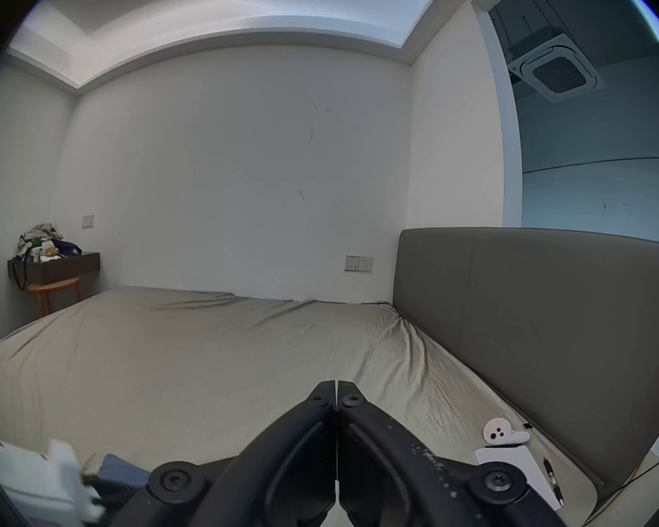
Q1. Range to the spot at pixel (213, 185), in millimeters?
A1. Roughly 1317 millimeters from the viewpoint.

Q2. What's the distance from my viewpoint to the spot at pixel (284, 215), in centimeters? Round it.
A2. The depth is 139 centimeters.

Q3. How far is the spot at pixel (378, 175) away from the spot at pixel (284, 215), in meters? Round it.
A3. The distance is about 0.65 meters.

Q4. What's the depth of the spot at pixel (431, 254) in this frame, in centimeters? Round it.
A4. Maybe 101 centimeters.

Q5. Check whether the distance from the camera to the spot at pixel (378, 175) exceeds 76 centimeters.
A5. yes

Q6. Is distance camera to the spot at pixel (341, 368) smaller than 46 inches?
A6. yes

